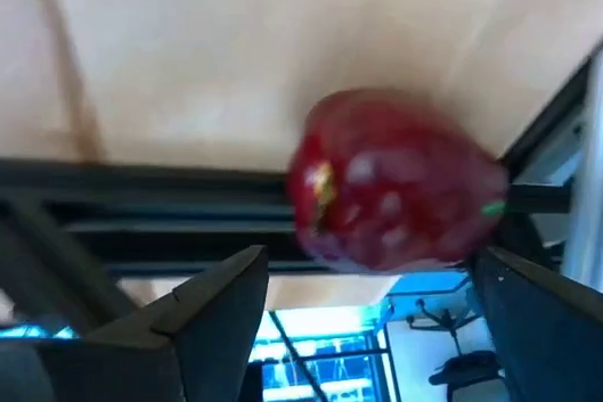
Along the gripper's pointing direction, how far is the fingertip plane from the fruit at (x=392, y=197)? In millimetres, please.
21
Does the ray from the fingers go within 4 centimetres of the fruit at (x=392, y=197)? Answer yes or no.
Yes.
